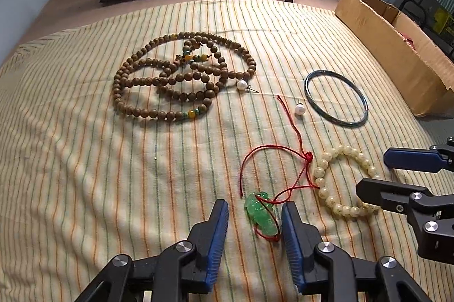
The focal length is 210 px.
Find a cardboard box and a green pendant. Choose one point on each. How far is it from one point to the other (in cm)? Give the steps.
Cardboard box: pixel (428, 99), depth: about 18.3 cm
Green pendant: pixel (259, 214), depth: about 12.7 cm
Offset in the image plane: about 22.8 cm
Depth offset = 18.3 - 12.7 = 5.6 cm
Straight-line distance = sqrt(offset in the image plane^2 + depth offset^2) = sqrt(22.8^2 + 5.6^2) = 23.5 cm
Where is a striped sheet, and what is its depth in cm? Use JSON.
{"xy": [76, 183], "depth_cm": 10.9}
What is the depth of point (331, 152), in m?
0.154
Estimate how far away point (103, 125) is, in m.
0.133
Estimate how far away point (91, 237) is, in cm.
9.7
